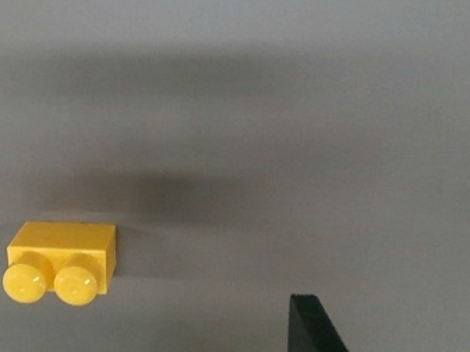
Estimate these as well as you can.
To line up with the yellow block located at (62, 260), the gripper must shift left.
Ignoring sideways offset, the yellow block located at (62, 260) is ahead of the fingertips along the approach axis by 16.5 cm.
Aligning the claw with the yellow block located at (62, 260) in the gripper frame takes 5.4 cm to the left and 5.1 cm down.
